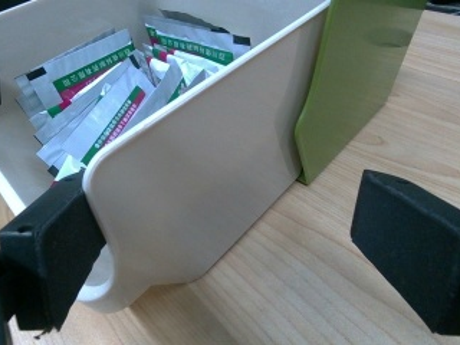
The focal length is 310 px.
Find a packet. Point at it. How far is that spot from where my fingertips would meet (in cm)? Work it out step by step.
Where the fingertips would meet: at (222, 190), depth ≈ 11.2 cm
Packet: at (217, 46), depth ≈ 17.8 cm
Ahead = object depth − fingertip depth = 17.8 − 11.2 = 6.6 cm
Right of the fingertips ≈ 0.3 cm
Down from the fingertips ≈ -7.8 cm
Total distance = √(ahead² + right² + down²) = √(6.6² + 0.3² + (-7.8)²) = 10.2 cm
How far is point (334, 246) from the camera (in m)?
0.175
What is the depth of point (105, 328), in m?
0.157
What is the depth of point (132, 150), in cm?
7.8
